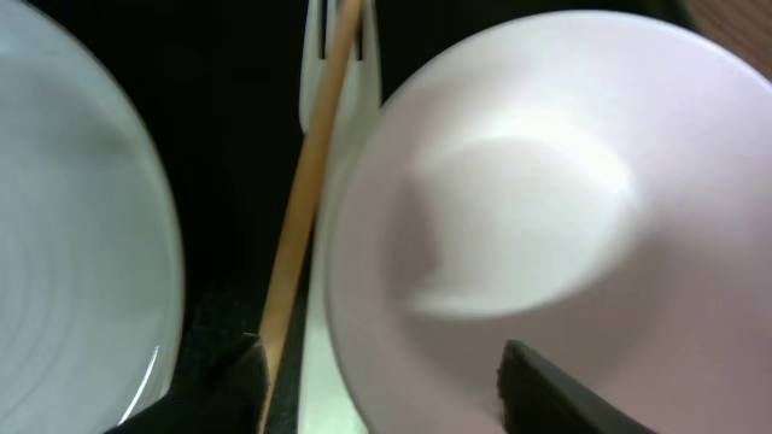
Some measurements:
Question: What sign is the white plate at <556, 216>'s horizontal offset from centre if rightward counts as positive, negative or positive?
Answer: positive

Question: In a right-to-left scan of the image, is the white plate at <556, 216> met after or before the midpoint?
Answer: before

